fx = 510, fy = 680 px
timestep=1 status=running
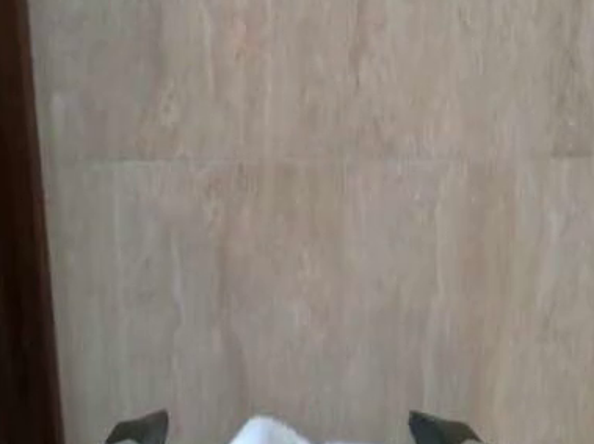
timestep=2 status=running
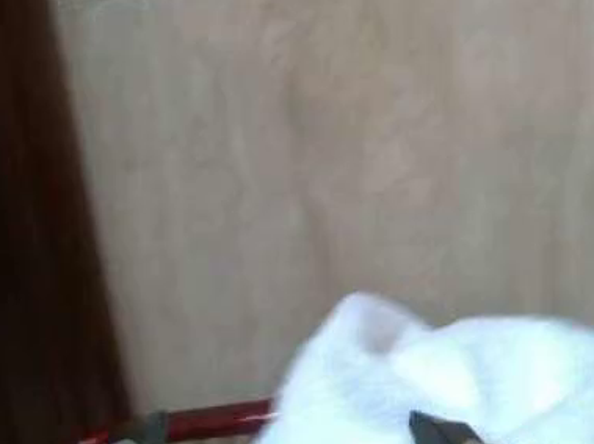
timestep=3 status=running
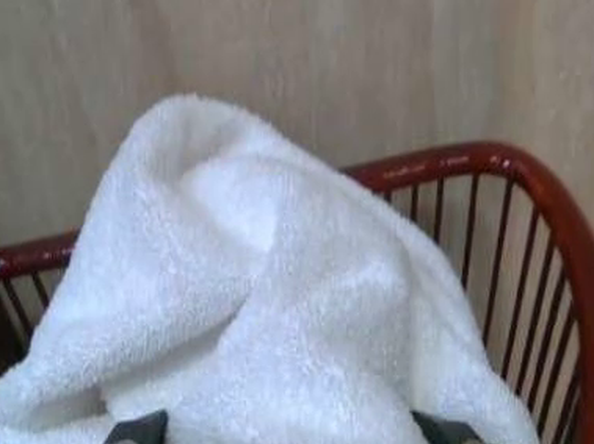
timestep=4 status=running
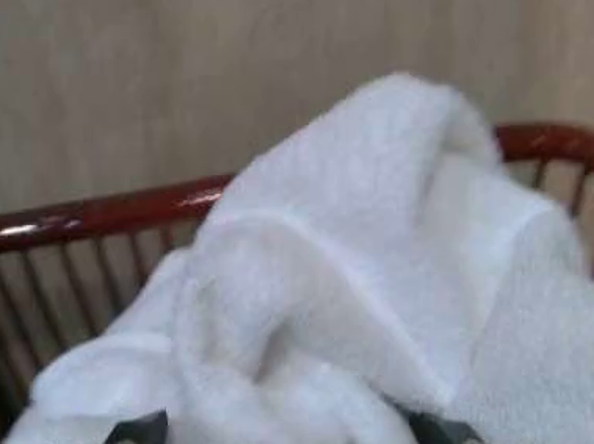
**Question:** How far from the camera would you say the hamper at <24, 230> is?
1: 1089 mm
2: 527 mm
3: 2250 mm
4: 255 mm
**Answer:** 4

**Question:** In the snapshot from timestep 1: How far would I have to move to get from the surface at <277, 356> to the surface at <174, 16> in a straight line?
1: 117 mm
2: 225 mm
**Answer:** 2

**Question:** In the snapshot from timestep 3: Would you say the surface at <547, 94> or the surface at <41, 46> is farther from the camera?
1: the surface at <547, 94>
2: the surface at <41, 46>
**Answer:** 1

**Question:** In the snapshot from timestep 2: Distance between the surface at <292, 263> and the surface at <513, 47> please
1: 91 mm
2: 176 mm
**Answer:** 2

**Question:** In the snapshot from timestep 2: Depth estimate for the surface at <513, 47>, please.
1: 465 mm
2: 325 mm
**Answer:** 2

